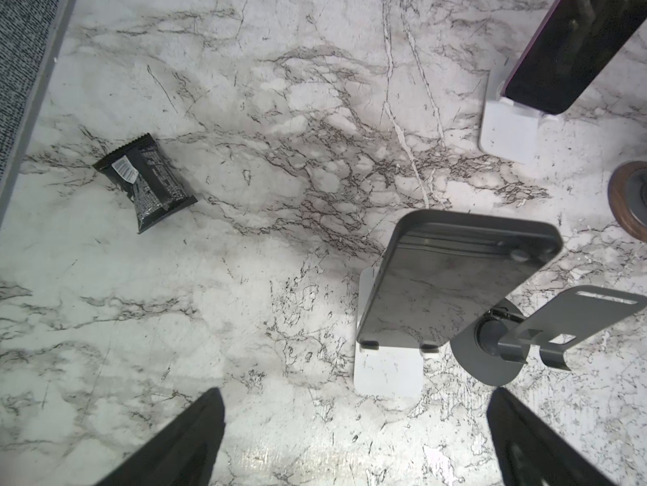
The estimated depth of the black snack packet at x=144, y=185 from the camera is twenty-seven centimetres.
Measured from the camera, the spot at x=601, y=40 is twenty-one centimetres away.
Between the white phone stand at x=388, y=375 and the black snack packet at x=144, y=185, the distance is twenty-seven centimetres.
For the white phone stand at x=388, y=375 versus the spot at x=558, y=187, closer to the camera is the white phone stand at x=388, y=375.
